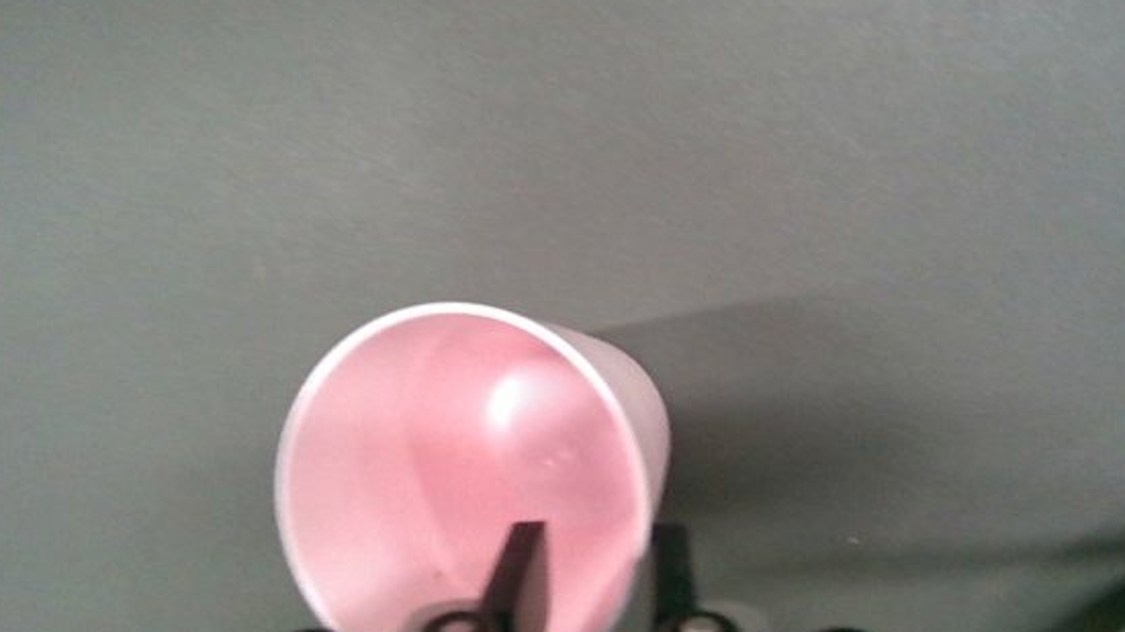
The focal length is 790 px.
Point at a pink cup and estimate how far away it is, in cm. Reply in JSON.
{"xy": [455, 422], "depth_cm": 20.2}
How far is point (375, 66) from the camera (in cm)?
23.3
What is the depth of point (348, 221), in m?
0.240
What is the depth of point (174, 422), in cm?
25.9
